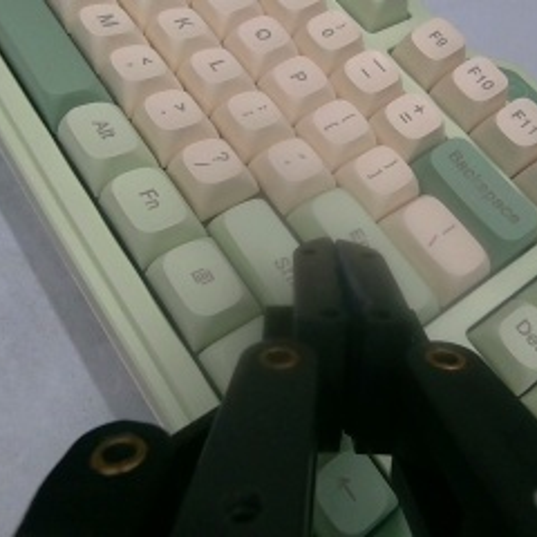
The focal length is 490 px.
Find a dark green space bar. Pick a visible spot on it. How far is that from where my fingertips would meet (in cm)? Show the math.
Where the fingertips would meet: pixel (332, 296), depth: about 11.2 cm
Dark green space bar: pixel (52, 72), depth: about 12.6 cm
Ahead = object depth - fingertip depth = 12.6 - 11.2 = 1.4 cm
Right of the fingertips: about -7.2 cm
Down from the fingertips: about -5.8 cm
Total distance = sqrt(ahead^2 + right^2 + down^2) = sqrt(1.4^2 + (-7.2)^2 + (-5.8)^2) = 9.4 cm
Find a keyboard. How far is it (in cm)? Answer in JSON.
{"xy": [220, 128], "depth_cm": 13.1}
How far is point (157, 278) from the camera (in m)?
0.109
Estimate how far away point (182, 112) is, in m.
0.126
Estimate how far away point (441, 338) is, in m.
0.116
